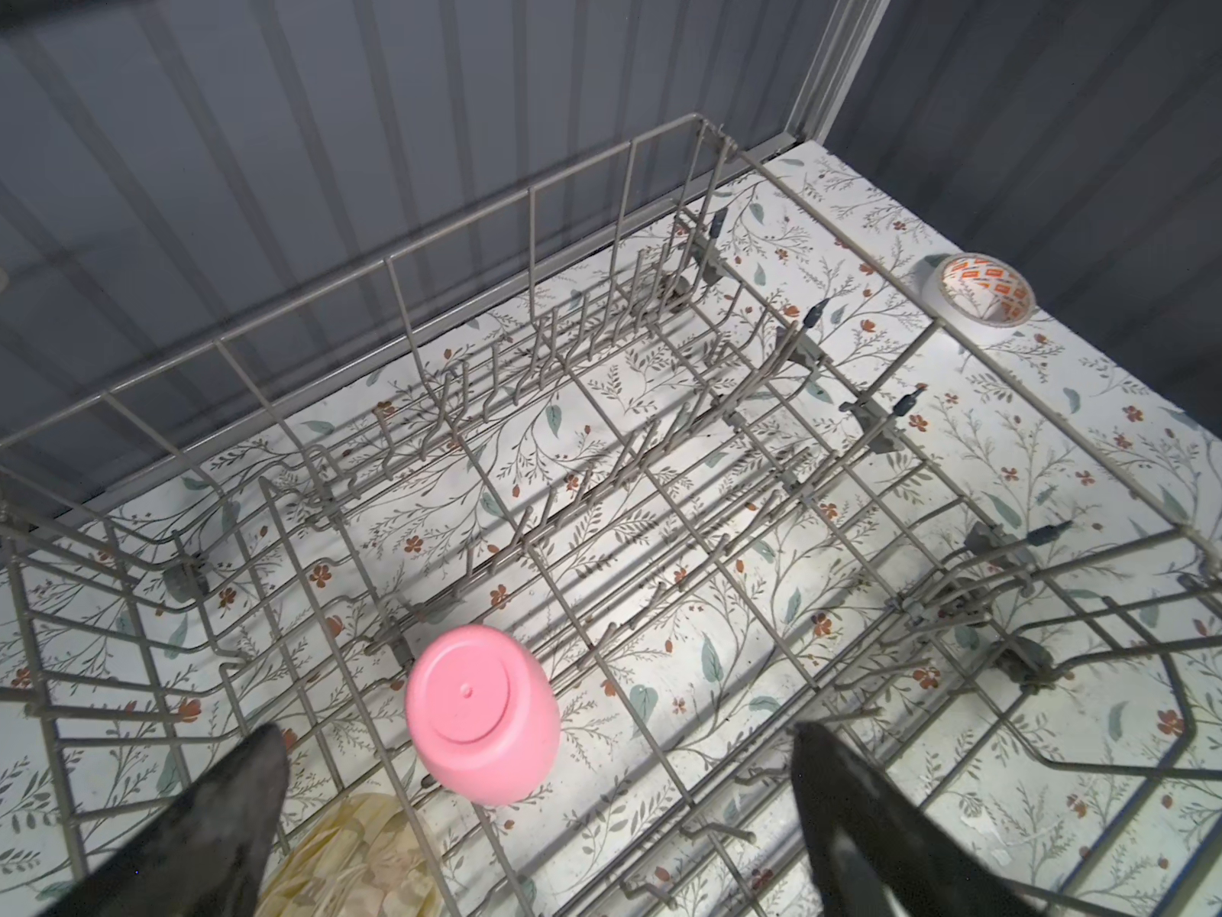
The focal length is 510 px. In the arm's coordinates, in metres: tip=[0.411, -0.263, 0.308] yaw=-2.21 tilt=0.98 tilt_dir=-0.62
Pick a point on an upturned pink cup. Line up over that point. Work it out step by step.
Upturned pink cup: at (482, 715)
Spot straight below the gripper: (543, 766)
Gap right in the image ~ -0.026 m
Gap up in the image ~ 0.018 m
Image right, in the arm's axes = (cos(yaw), sin(yaw)) = (cos(-2.21), sin(-2.21)) = (-0.597, -0.803)
Image up, in the arm's axes = (-sin(yaw), cos(yaw)) = (0.803, -0.597)
Move = gap right * image right + gap up * image up = -0.026 * (-0.597, -0.803) + 0.018 * (0.803, -0.597) = (0.030, 0.010) m
Target = tip + move = (0.411, -0.263) + (0.030, 0.010) = (0.441, -0.253) m
Distance to move = sqrt(0.030**2 + 0.010**2) = 0.032 m
Lined up before moving (within 0.02 m)? 0.032 >= 0.02, so no
